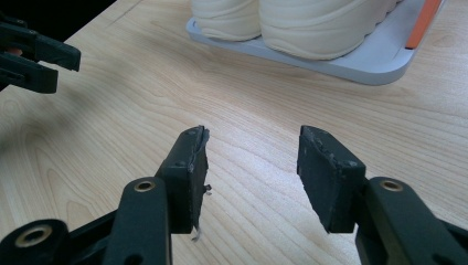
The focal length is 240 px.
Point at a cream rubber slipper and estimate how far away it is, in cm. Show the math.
Location: (316, 30)
Edges: (262, 29), (373, 29)
Apparent size = 373 - 262 = 111 px
Physical size ≈ 8.3 cm
Distance = focal length * physical size / apparent size = 240 * 8.3 / 111 = 17.9 cm
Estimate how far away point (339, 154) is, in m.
0.076
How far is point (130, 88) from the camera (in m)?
0.278
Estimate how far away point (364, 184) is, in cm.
7.1
